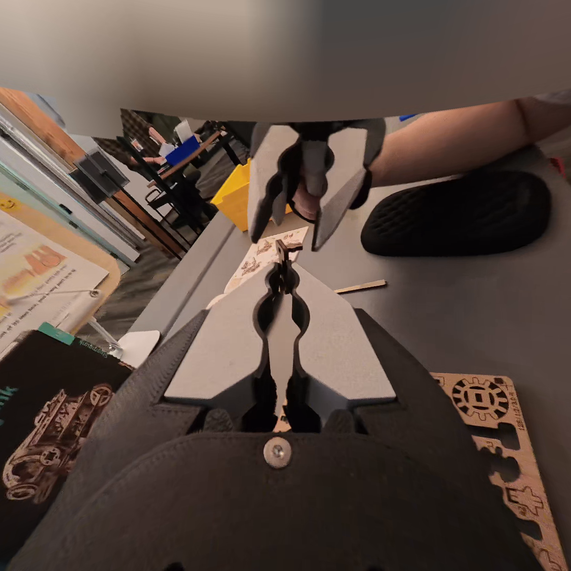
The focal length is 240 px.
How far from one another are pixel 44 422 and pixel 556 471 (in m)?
0.449

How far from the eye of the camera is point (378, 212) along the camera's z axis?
1.147 feet

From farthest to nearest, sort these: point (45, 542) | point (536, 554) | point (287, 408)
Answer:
point (287, 408), point (536, 554), point (45, 542)

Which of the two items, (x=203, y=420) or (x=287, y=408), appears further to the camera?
(x=287, y=408)

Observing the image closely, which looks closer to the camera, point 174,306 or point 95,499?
point 95,499

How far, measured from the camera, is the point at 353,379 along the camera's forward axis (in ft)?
0.226

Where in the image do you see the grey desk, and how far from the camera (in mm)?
(432, 324), 226 mm

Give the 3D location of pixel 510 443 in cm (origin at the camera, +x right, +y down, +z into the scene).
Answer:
(14.3, 10.0, 15.2)

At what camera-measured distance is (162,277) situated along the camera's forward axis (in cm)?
290.2

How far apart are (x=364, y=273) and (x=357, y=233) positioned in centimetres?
9.0

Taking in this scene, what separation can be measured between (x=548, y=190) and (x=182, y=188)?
8.450 feet

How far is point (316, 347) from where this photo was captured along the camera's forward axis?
0.260 ft

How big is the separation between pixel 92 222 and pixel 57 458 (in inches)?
172.26

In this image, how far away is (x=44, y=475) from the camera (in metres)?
0.264

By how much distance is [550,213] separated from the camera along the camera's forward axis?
0.783 feet

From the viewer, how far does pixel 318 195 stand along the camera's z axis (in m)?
0.232

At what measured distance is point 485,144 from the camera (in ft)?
0.934

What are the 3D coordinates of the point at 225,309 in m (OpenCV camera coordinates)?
(-0.024, 0.009, 0.096)
